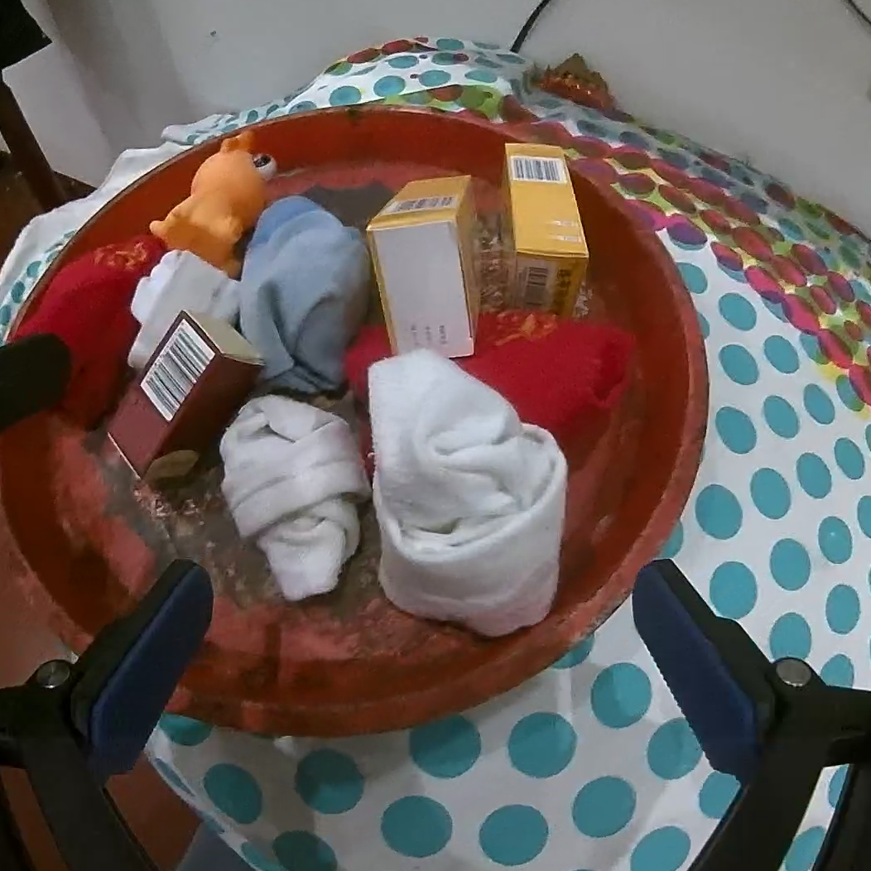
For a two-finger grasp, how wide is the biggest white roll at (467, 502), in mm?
51 mm
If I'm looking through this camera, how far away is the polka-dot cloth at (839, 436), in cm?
20.4 cm
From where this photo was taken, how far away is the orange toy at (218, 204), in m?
0.222 m
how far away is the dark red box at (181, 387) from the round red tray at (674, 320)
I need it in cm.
19.4 cm
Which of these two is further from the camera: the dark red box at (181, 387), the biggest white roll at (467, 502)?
The dark red box
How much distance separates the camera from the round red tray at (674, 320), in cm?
19.2 cm
